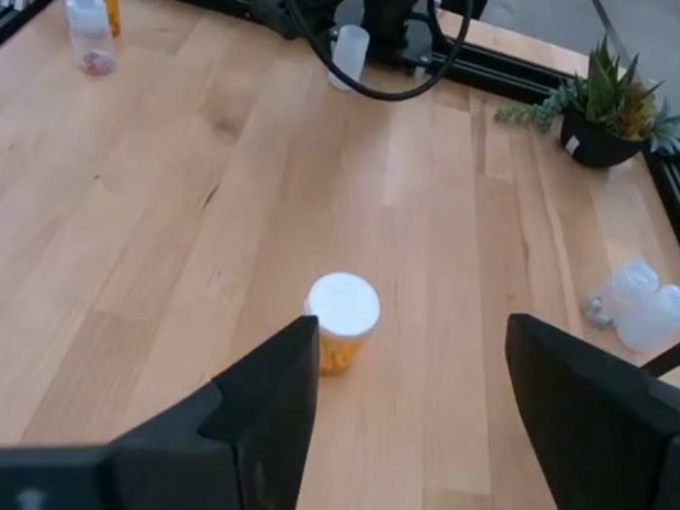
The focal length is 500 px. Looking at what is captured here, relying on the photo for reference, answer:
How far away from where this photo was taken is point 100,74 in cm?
48.8

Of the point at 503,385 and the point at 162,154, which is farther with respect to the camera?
the point at 162,154

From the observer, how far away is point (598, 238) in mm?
493

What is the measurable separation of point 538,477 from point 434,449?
0.076 m

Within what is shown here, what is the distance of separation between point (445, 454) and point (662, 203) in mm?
434

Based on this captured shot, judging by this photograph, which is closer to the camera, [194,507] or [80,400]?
[194,507]

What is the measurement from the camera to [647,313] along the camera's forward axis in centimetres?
38.3

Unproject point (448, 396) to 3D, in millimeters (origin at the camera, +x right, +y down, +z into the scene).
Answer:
(80, 103, 354)

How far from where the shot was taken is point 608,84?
0.509 m

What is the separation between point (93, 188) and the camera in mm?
403

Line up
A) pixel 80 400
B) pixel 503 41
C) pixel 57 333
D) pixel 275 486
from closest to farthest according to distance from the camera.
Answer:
pixel 275 486 < pixel 80 400 < pixel 57 333 < pixel 503 41

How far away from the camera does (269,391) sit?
0.231 feet

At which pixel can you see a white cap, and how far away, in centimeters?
[338, 321], 29.6 centimeters

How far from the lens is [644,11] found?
3503 millimetres

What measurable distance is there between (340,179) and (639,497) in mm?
418

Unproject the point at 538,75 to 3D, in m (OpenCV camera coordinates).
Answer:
(0.269, -0.243, 0.644)

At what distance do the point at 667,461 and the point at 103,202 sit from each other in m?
0.411

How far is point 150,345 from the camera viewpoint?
0.334 m
